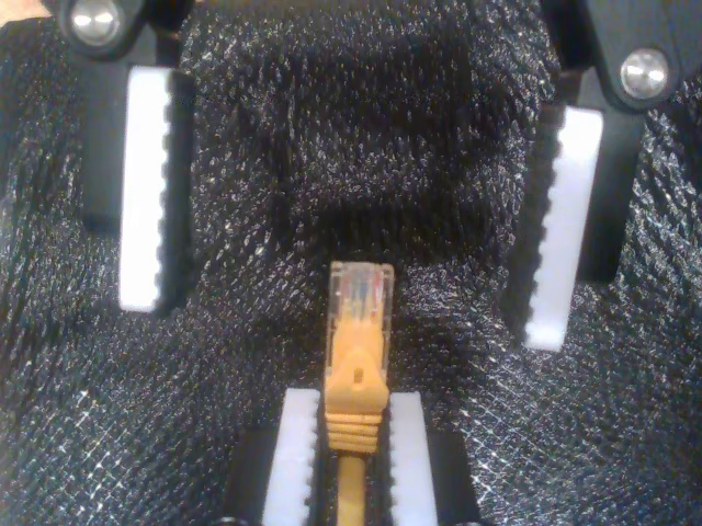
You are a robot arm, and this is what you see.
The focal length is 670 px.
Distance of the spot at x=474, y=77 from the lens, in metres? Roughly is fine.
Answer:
Looks like 0.42 m.
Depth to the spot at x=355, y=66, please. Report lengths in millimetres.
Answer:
About 431 mm.
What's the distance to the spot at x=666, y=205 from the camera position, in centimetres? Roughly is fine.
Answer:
Its depth is about 40 cm.
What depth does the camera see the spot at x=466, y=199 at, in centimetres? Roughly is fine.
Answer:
Estimated at 42 cm.
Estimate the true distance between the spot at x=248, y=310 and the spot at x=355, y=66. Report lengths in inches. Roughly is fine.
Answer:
approx 7 in
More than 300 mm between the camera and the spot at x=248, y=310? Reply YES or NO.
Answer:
YES
